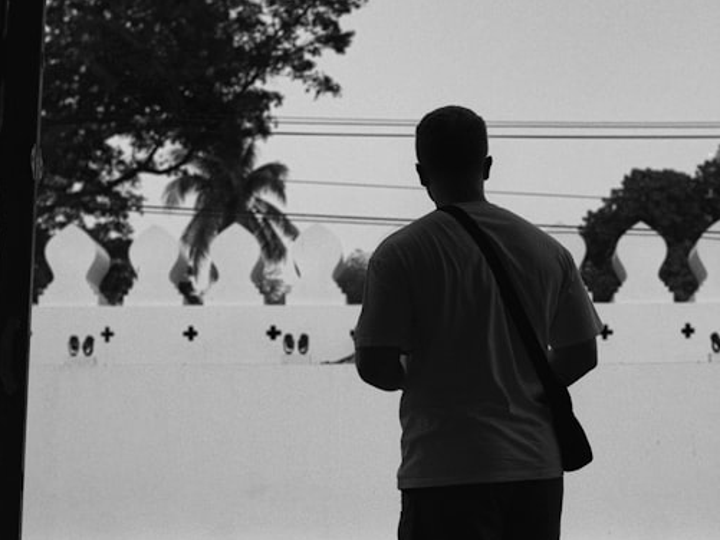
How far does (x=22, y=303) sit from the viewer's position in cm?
297

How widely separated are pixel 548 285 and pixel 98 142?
49.7 feet

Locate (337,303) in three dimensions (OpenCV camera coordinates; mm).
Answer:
(-193, 289, 12883)

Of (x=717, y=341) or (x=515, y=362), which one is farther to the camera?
(x=717, y=341)

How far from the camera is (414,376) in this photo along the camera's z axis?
9.87ft

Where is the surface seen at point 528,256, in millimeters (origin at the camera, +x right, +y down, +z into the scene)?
(348, -28, 3105)

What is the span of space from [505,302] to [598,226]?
3864 cm

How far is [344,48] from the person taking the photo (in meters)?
18.5

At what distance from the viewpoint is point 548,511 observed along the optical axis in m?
2.96

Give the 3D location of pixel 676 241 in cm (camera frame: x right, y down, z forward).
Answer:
(857, -76, 4041)

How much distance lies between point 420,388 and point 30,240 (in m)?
0.81

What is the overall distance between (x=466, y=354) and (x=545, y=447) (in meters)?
0.24

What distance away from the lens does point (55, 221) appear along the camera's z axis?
18519 millimetres

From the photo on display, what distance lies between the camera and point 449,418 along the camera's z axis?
292 cm

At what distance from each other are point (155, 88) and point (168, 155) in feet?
3.85

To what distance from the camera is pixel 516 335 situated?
3035 millimetres

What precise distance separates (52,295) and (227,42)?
6066 mm

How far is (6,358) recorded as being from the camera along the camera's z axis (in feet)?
9.55

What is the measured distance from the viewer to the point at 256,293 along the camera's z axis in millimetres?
12931
